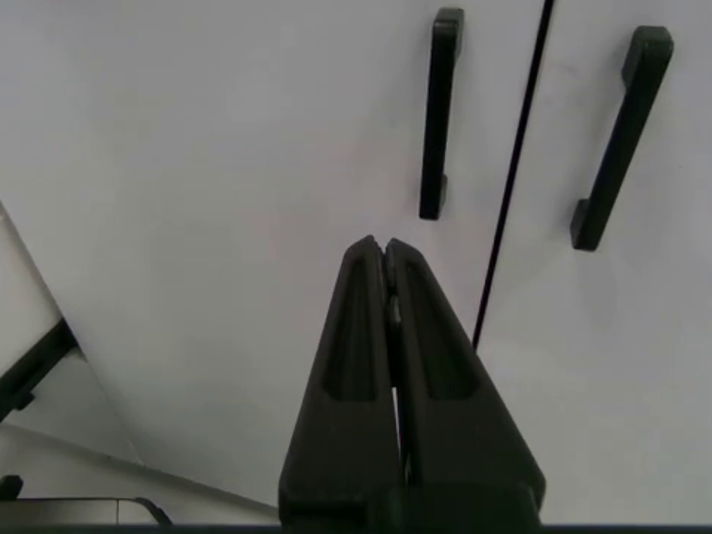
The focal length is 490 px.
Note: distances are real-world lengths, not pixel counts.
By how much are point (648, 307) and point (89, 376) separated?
21.27 inches

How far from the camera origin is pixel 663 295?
0.892ft

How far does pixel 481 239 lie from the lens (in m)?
0.28

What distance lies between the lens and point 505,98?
0.23m

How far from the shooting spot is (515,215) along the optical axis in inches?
10.46

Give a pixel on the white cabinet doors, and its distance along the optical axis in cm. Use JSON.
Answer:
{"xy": [218, 193], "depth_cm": 31.0}

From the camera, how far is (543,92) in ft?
0.73

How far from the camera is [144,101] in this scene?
282mm

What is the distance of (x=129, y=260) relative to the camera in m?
0.38

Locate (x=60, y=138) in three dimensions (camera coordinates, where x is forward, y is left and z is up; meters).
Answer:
(0.320, 0.203, 0.088)

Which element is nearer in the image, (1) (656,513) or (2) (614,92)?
(2) (614,92)

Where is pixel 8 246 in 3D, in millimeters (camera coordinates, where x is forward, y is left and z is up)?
(419, 313, 18)

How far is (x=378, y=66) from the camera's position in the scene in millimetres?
234

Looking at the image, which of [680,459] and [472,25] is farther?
[680,459]

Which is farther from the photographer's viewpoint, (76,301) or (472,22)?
(76,301)

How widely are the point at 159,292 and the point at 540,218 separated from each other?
300mm

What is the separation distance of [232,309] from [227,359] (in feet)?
0.23

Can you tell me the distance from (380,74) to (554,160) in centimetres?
9.7
